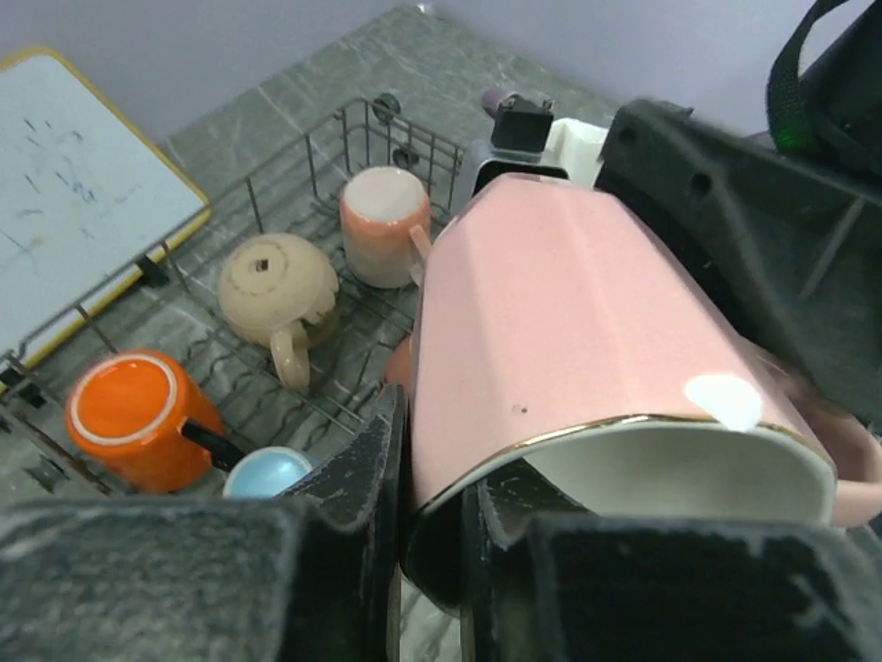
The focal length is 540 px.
How long would the orange mug at pixel 139,417 be if I held it up to a ruler?
Answer:
0.115 meters
From this vantage point, how far off is the light blue cup?
Answer:
0.340 meters
